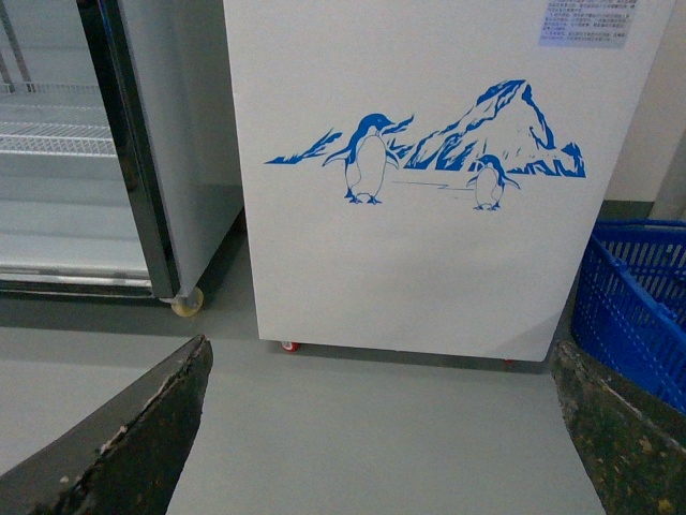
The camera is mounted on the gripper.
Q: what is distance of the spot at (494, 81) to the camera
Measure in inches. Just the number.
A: 19.5
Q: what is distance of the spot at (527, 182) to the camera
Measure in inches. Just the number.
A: 21.7
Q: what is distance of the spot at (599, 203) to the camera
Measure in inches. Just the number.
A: 21.9
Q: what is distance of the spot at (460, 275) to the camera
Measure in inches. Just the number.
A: 24.8
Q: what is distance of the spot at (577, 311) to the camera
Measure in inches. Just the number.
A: 32.3
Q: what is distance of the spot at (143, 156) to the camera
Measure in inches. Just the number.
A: 23.5
